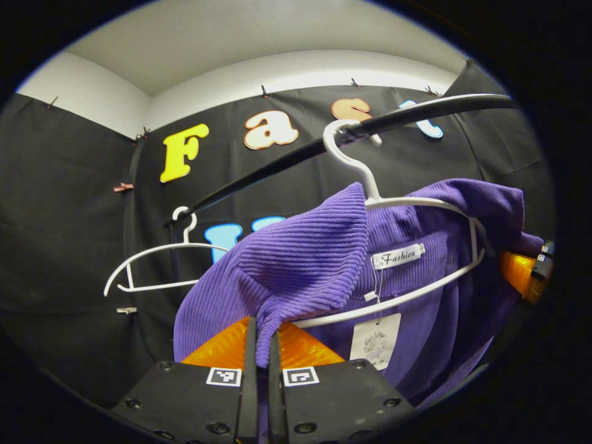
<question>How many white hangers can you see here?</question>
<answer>There are two white hangers.</answer>
<question>Quick one: depth of pixel (406, 123), in centimetres? Return JSON.</question>
<answer>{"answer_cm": 14.1}</answer>
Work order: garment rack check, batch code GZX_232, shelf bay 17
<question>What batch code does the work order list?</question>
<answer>GZX_232</answer>
<question>Tell me whether pixel (322, 171) is closer to the camera than the purple garment @ (298, 259). Return JSON.</question>
<answer>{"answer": false}</answer>
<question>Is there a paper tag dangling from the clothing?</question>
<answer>Yes, there is.</answer>
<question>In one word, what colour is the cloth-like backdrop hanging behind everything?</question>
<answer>Black</answer>
